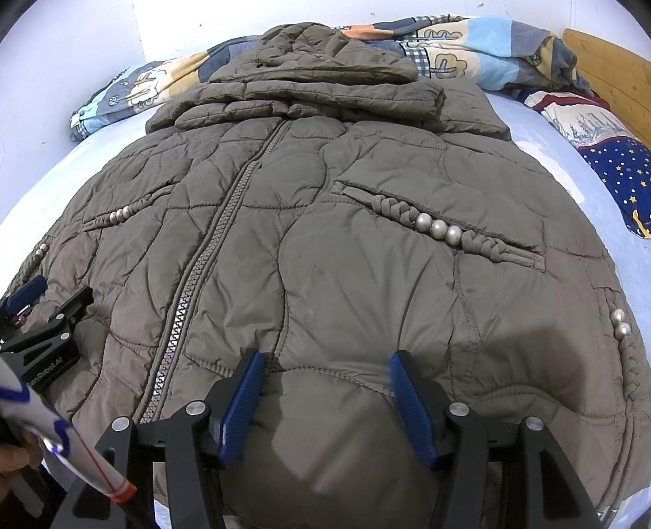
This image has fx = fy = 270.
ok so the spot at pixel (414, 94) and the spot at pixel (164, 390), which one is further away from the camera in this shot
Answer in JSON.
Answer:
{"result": "spot at pixel (414, 94)"}
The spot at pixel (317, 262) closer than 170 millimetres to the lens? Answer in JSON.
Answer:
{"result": true}
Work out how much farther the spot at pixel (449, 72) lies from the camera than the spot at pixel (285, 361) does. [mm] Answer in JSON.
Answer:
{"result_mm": 377}
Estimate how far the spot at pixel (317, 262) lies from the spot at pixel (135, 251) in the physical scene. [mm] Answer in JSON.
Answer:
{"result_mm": 126}
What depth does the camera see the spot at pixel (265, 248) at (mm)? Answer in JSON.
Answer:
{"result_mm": 143}
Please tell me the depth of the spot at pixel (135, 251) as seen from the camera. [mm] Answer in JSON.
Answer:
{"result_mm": 151}
